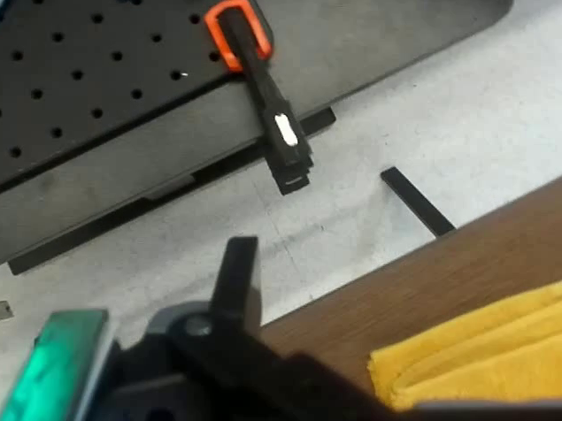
**What's the camera depth reading for the spot at pixel (x=108, y=43)? Use centimeters. Round it. Don't use digits.**
thirty-nine centimetres

**So how far away from us is the towel at (x=514, y=351) in this picture? Use centimeters. Round it. Don't use digits.**
forty-five centimetres

**Quick check: how far is the spot at pixel (x=109, y=165) from the towel at (x=514, y=351)? Use centimeters. Round it. Don't use digits.**
thirty centimetres

**What's the camera depth reading for the spot at pixel (x=353, y=110)? Use centimeters. Round it. Don't use digits.**
one hundred twenty-two centimetres

